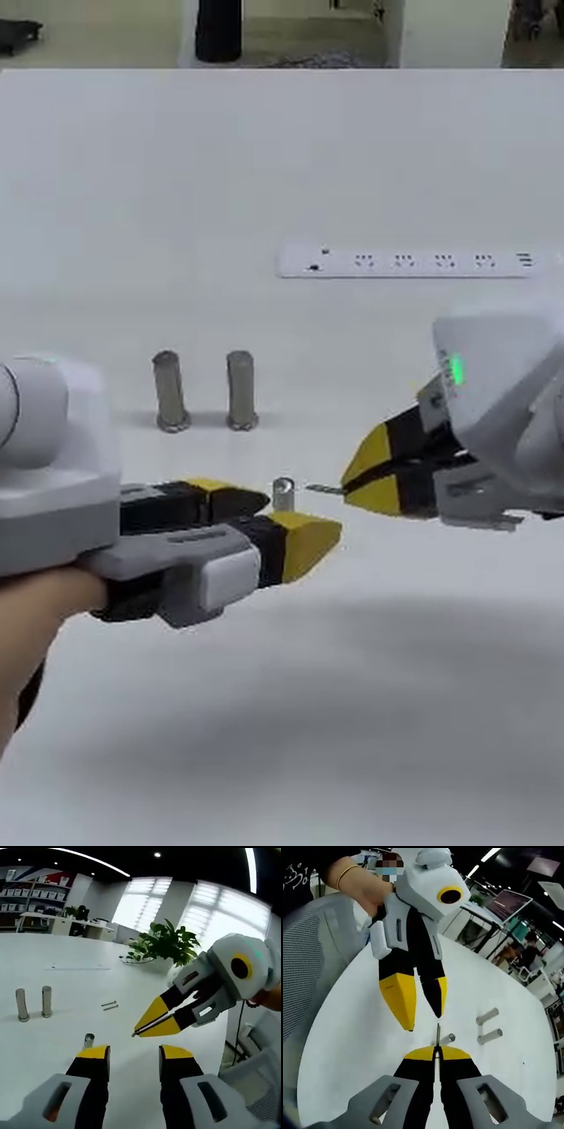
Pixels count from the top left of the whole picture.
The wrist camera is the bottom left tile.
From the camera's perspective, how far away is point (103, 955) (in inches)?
28.98

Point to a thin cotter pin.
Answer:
(136, 1033)

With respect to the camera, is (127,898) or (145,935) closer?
(145,935)

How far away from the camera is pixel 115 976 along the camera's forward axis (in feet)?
1.767

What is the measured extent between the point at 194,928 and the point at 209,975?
8.868 feet

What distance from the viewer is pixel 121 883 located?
12.434 ft

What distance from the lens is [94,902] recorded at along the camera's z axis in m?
4.532

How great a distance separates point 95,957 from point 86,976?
0.259m

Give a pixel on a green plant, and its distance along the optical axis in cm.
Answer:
(163, 943), 77.2 cm

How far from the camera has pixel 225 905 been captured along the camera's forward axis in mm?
1811

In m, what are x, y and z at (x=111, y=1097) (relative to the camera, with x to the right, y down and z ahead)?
(-0.040, 0.165, 0.142)

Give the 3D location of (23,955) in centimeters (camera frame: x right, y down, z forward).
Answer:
(-46.9, -13.5, 35.8)

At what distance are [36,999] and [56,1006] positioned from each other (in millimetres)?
61

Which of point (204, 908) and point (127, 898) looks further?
point (127, 898)

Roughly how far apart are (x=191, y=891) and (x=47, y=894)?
4695 millimetres

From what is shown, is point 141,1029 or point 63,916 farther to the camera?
point 63,916

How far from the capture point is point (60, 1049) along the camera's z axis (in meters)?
0.177

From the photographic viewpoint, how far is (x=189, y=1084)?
54 millimetres

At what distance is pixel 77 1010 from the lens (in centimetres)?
27.8
